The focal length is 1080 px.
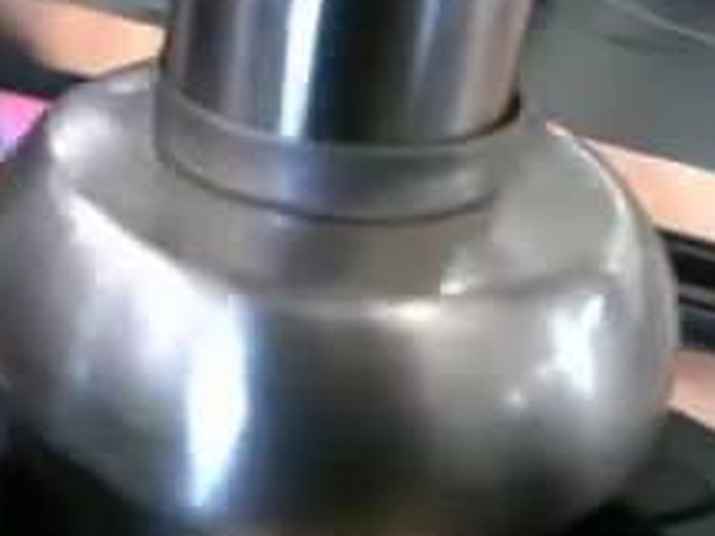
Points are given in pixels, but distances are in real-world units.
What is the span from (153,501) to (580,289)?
0.028 meters

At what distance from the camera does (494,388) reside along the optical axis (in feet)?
0.213

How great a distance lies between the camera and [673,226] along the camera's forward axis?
65.2 cm

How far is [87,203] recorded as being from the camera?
0.217 ft

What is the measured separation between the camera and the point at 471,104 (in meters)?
0.066

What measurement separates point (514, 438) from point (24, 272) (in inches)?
1.22

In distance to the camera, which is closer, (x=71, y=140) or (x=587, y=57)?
(x=71, y=140)

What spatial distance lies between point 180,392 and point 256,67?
0.76 inches

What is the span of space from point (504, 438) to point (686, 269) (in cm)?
56.5

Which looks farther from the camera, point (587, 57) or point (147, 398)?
point (587, 57)

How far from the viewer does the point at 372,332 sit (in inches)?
2.49

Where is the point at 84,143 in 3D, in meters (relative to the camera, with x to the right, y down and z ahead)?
(-0.018, -0.008, 0.069)

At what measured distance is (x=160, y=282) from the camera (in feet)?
0.207

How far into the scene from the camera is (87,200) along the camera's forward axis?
0.066 m

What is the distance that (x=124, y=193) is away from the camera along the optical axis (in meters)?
0.066

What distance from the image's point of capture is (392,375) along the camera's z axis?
63 millimetres

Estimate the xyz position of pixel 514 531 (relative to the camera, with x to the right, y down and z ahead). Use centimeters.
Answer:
(0.8, 1.5, 6.7)

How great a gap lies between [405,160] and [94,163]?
0.020m

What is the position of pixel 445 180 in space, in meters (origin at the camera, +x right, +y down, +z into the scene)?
(0.005, -0.005, 0.067)
